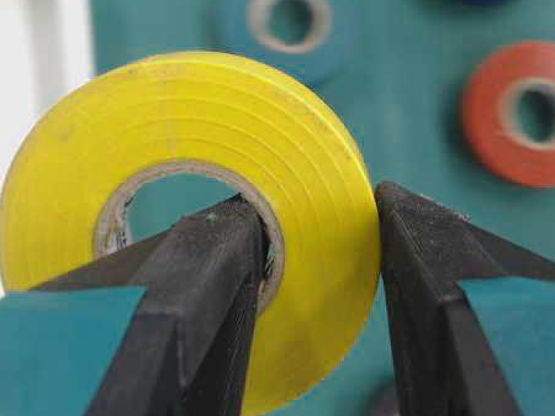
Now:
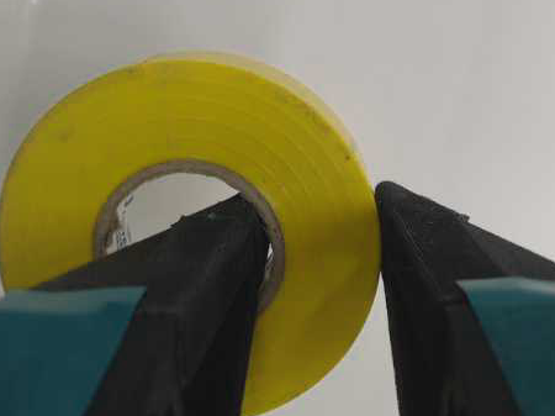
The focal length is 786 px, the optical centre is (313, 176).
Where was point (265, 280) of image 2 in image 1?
moved
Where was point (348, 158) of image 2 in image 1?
moved
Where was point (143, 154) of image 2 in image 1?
moved
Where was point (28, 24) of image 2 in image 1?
out of view
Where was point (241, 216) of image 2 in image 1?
on the gripper
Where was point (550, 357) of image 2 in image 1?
on the gripper
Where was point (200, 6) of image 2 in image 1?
out of view
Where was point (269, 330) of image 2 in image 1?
moved
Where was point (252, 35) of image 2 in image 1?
out of view
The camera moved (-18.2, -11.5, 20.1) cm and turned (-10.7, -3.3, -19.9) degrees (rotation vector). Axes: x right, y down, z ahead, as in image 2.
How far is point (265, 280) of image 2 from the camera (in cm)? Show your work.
In image 1: it moved, so can't triangulate
Depth ≈ 13.6 cm
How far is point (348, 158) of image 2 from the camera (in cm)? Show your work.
In image 1: it moved, so can't triangulate
Depth ≈ 12.9 cm
